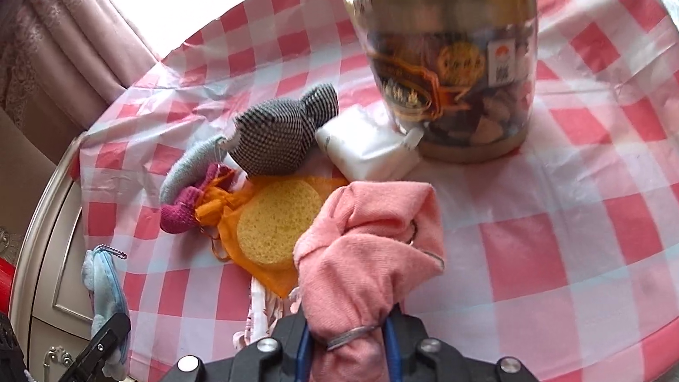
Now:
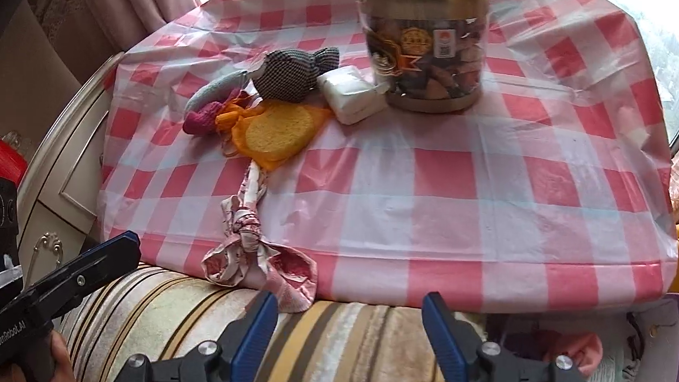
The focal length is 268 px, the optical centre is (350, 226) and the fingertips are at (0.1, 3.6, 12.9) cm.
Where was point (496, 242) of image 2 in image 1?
[596, 337]
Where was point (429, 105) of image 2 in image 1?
[481, 153]
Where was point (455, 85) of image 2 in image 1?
[508, 117]
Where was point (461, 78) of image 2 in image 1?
[517, 106]
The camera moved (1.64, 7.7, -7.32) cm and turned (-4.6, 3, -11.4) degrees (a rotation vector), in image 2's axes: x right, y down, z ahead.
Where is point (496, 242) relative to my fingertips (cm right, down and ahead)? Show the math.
In image 1: (596, 337)
Lens distortion: too large to triangulate
Depth ≈ 19.0 cm
Right of the camera ≈ 11.6 cm
Down from the camera ≈ 1.2 cm
From the fingertips = (right, down, depth) - fingertips = (11.6, 1.2, 19.0) - (0.1, 3.6, 12.9) = (11.5, -2.4, 6.1) cm
Between the fingers? no
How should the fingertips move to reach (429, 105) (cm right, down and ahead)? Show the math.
In image 1: (481, 153)
Lens distortion: too large to triangulate
Depth ≈ 25.7 cm
Right of the camera ≈ 8.4 cm
Down from the camera ≈ -12.9 cm
From the fingertips = (right, down, depth) - fingertips = (8.4, -12.9, 25.7) - (0.1, 3.6, 12.9) = (8.3, -16.5, 12.8) cm
Between the fingers? no
